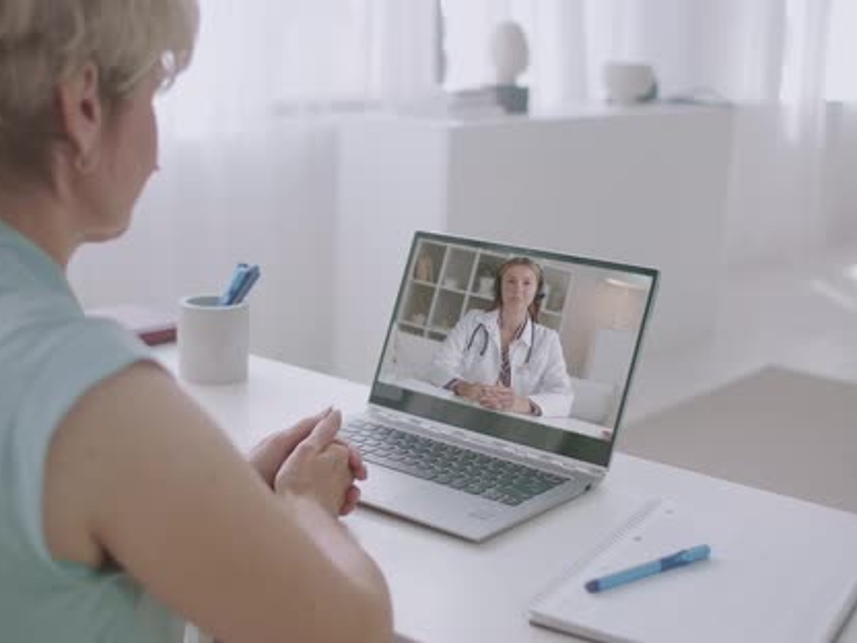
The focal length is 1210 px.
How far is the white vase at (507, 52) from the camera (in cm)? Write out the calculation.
Edge pixels: (509, 20), (508, 85)
Real size ≈ 18.7 cm
Size in the image = √((509 − 508)² + (85 − 20)²) = 65 px
Depth = focal length × real size / size in the image = 1210 × 18.7 / 65 = 348.1 cm
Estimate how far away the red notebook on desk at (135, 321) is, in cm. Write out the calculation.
Edge pixels: (88, 312), (176, 323)
Real size ≈ 13.0 cm
Size in the image = √((176 − 88)² + (323 − 312)²) = 89 px
Depth = focal length × real size / size in the image = 1210 × 13.0 / 89 = 176.7 cm
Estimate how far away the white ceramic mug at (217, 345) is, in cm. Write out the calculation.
Edge pixels: (212, 295), (212, 386)
Real size ≈ 11.9 cm
Size in the image = 386 − 295 = 91 px
Depth = focal length × real size / size in the image = 1210 × 11.9 / 91 = 158.2 cm
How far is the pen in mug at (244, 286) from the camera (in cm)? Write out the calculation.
Edge pixels: (251, 264), (233, 305)
Real size ≈ 6.0 cm
Size in the image = √((251 − 233)² + (305 − 264)²) = 45 px
Depth = focal length × real size / size in the image = 1210 × 6.0 / 45 = 161.3 cm
